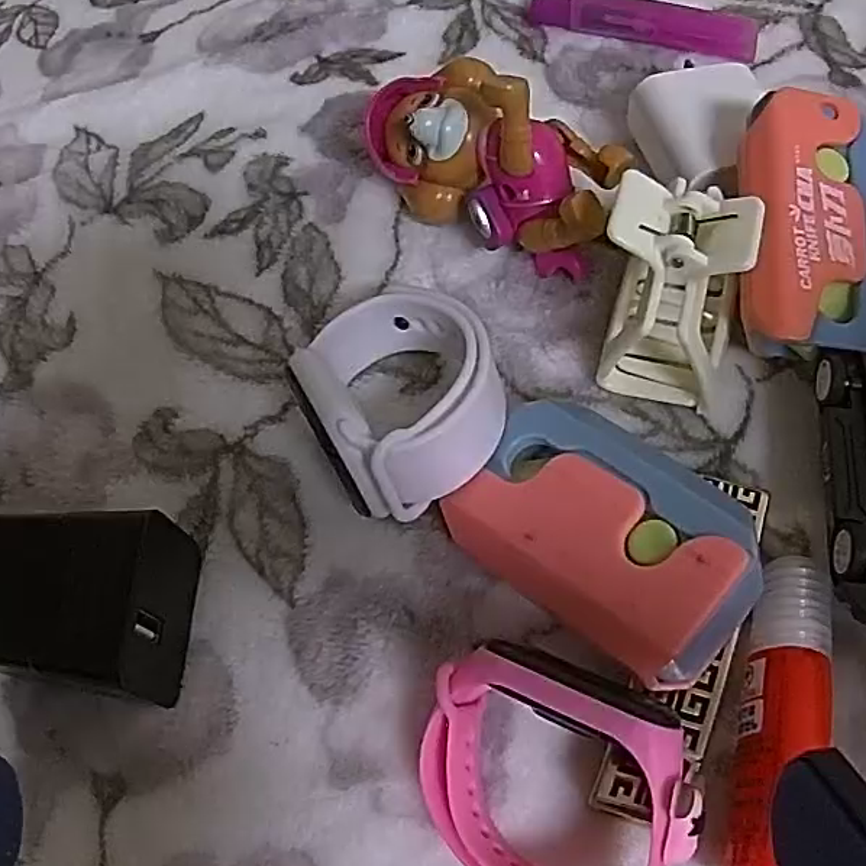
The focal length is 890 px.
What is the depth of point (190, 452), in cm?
23.3
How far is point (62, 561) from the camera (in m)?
0.195
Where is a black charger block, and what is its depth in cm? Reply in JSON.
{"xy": [84, 601], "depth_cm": 19.0}
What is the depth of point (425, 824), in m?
0.190
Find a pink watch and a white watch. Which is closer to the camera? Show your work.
Pink watch: at (551, 685), depth: about 16.9 cm
White watch: at (406, 469), depth: about 19.0 cm
Depths: 16.9 < 19.0
Closer to the camera: pink watch
